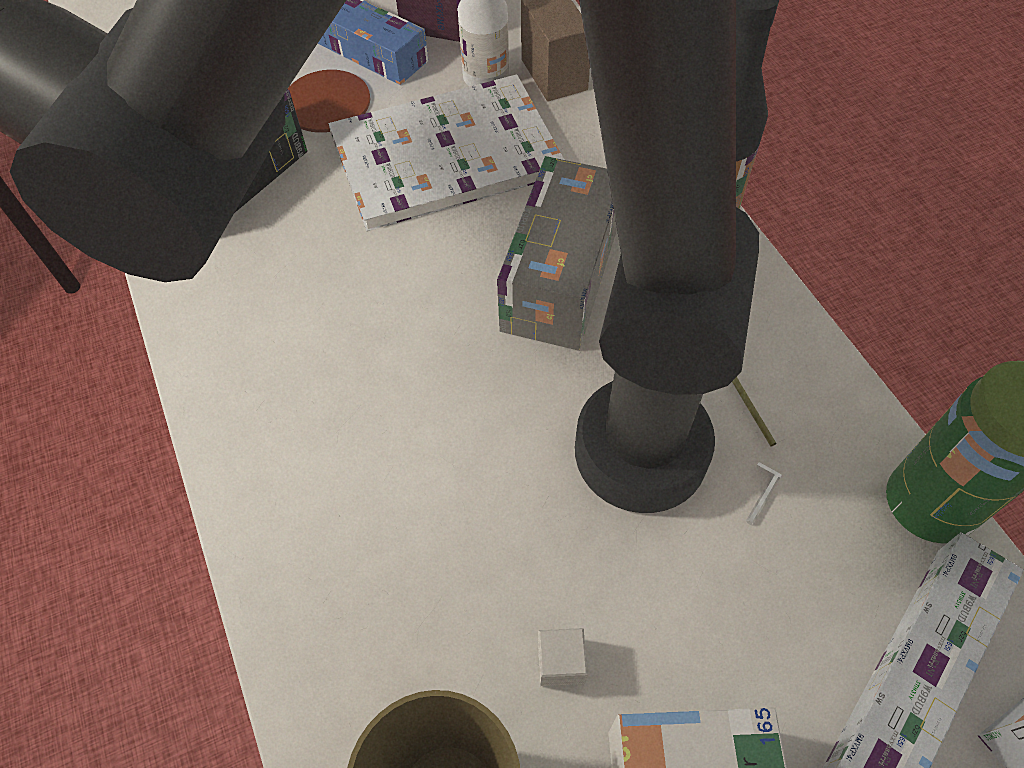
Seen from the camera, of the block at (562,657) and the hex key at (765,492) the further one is the hex key.
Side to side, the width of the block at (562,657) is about three centimetres.
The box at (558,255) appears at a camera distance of sixty-four centimetres.
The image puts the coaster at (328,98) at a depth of eighty-three centimetres.
